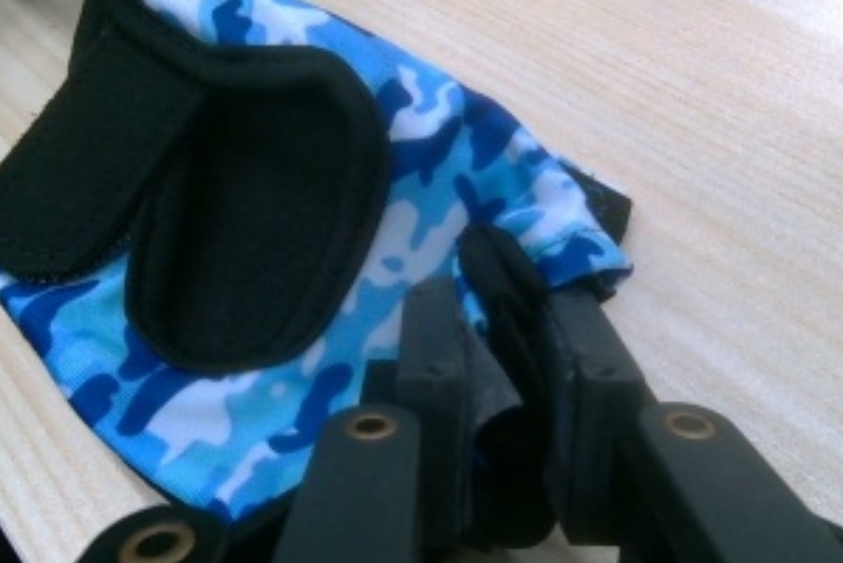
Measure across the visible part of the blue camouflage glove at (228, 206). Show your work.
True size: about 7.4 cm
Opposite edges: (35, 344), (427, 65)
Size in pixels = sqrt((427 - 35)^2 + (344 - 65)^2) = 481 px
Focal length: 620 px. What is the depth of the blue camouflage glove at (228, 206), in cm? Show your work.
Depth = focal length * true size / size in pixels = 620 * 7.4 / 481 = 9.5 cm
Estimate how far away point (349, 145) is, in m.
0.083
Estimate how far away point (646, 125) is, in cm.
13.4
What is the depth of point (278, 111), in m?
0.085
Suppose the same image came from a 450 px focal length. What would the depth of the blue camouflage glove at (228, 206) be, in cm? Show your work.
Depth = focal length * true size / size in pixels = 450 * 7.4 / 481 = 6.9 cm
